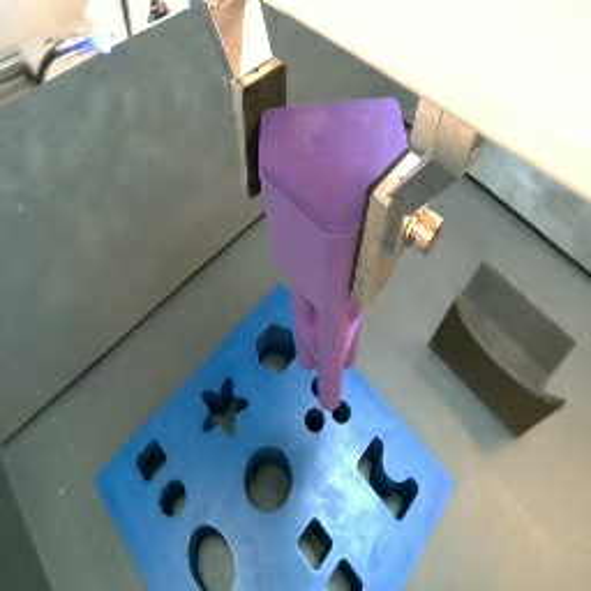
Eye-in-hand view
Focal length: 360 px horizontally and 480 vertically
Can you tell how far the blue block at <220, 485> is from the camera? No need to be exact.
31 centimetres.

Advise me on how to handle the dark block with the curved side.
Grip it across its flat, opposite faces and lift it straight up, since the curved side gives a less secure hold.

Depth to point <51, 532>, please. No need to be exact.
34 centimetres.

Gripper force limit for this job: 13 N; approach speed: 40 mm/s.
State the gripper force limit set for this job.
The gripper force limit is 13 N.

Depth ordering question: point <192, 86> in front of point <518, 211> relative to the camera?
Yes.

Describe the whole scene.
A gripper with two metal jaws holds a purple piece with prongs above a blue board full of variously shaped holes. The board lies on a grey surface with grey walls around it, and a dark block with a curved side sits to the right.

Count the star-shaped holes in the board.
There is one star-shaped hole.

